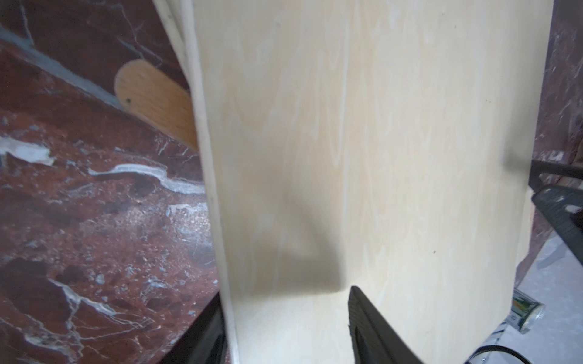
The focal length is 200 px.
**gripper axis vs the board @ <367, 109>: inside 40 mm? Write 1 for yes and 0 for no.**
0

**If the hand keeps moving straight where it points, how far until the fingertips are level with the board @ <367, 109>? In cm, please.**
Around 3.4 cm to go.

